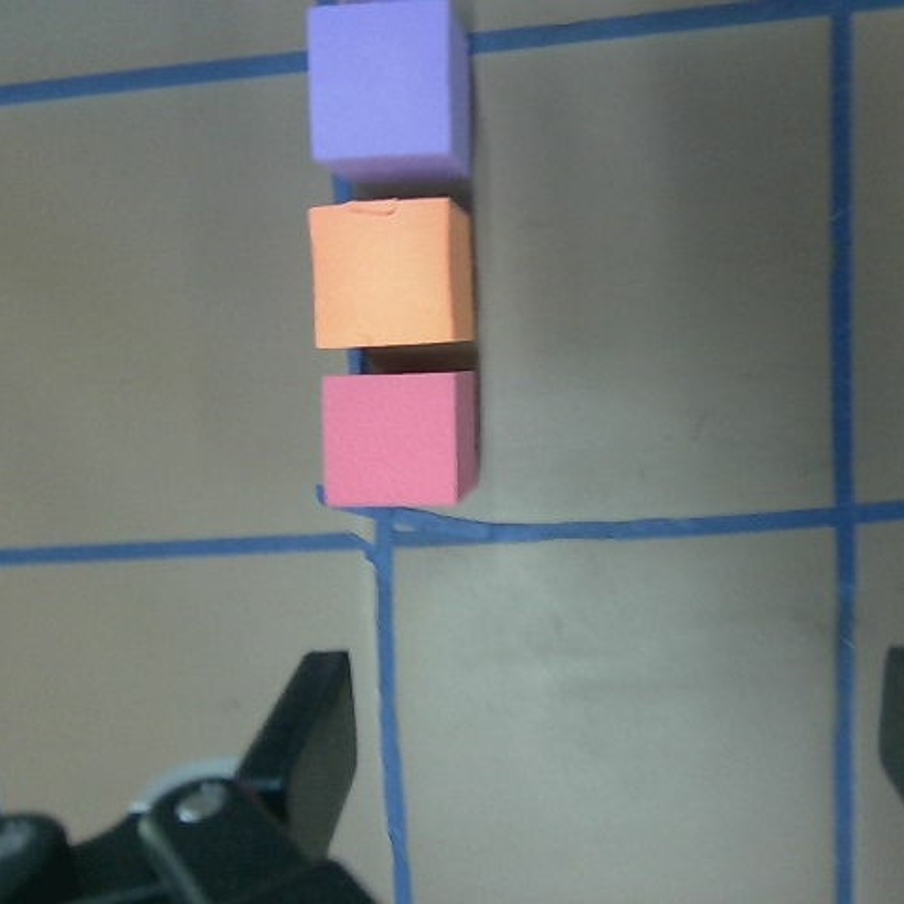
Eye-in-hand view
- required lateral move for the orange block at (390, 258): Left.
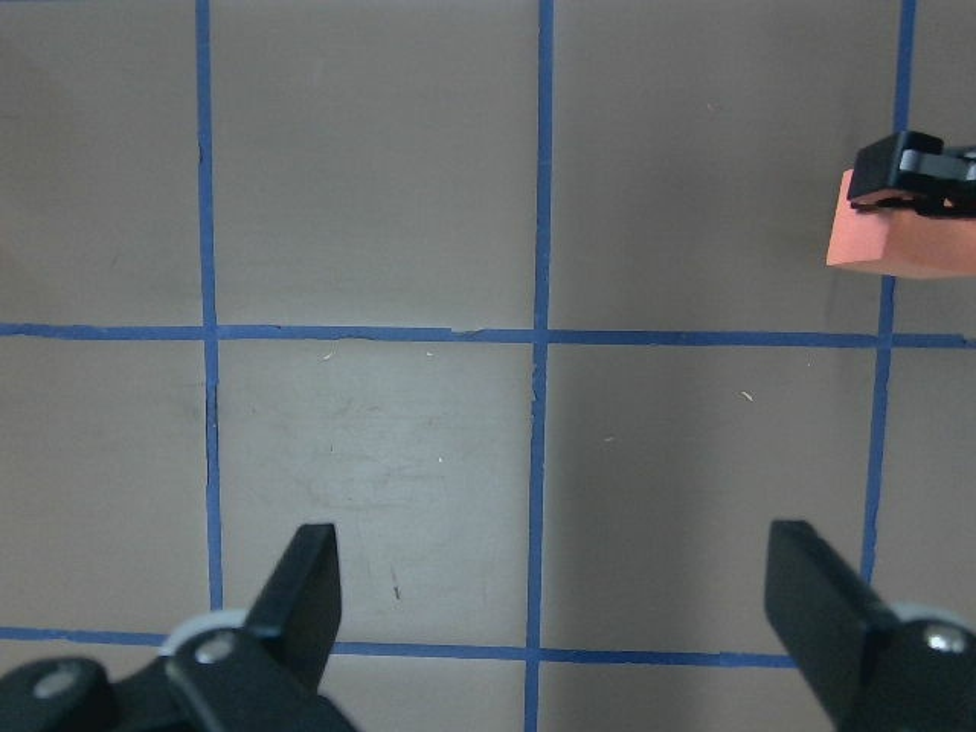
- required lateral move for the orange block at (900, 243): Right.
